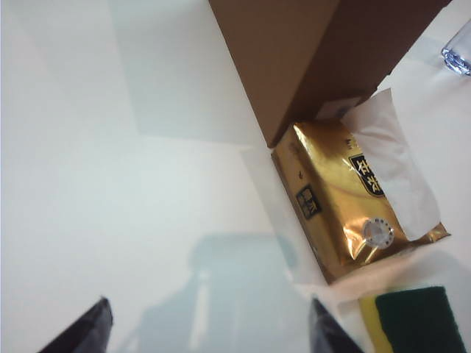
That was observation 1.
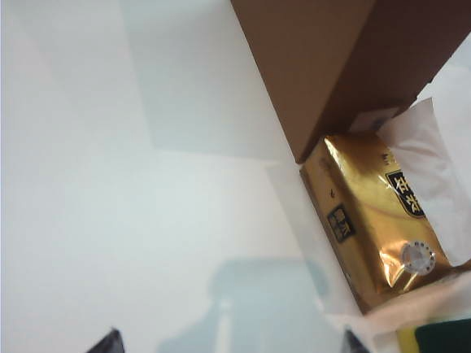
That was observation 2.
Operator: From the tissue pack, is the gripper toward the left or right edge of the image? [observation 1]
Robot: Left
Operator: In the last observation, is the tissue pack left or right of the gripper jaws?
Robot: Right
